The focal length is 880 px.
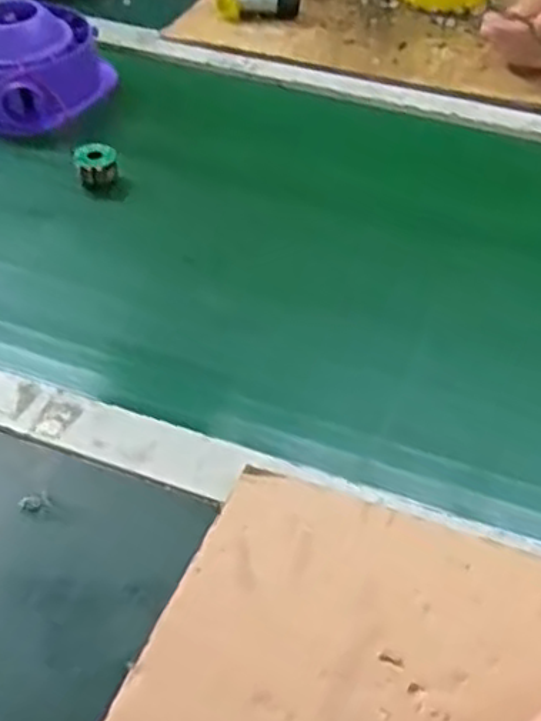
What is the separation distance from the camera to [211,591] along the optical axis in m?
0.420

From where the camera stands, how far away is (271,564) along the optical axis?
16.95 inches

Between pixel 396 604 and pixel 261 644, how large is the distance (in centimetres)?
6.5

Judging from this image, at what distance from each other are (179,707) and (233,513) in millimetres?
104

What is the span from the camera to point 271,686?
385mm

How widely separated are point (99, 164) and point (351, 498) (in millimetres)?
376

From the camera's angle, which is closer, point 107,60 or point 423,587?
point 423,587

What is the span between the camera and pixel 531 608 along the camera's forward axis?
1.335 ft

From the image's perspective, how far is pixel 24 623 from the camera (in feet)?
1.358

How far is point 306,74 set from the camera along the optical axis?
82.8cm

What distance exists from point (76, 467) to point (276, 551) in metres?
0.127

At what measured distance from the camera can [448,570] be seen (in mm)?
423

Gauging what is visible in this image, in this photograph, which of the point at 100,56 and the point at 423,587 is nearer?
the point at 423,587

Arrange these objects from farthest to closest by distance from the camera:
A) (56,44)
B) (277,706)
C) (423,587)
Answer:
(56,44) → (423,587) → (277,706)

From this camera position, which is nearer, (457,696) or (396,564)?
(457,696)

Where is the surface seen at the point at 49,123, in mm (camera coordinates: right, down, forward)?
(-187, -201, 764)

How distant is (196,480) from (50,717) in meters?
0.140

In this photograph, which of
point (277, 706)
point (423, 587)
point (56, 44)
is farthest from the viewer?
point (56, 44)

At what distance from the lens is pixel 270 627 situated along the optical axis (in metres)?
0.405

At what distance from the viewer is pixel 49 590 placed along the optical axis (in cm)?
42.9

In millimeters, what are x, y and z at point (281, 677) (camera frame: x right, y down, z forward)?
(5, 140, 386)

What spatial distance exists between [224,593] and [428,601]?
0.319ft

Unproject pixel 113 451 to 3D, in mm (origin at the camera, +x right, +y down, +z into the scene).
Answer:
(-87, 51, 496)
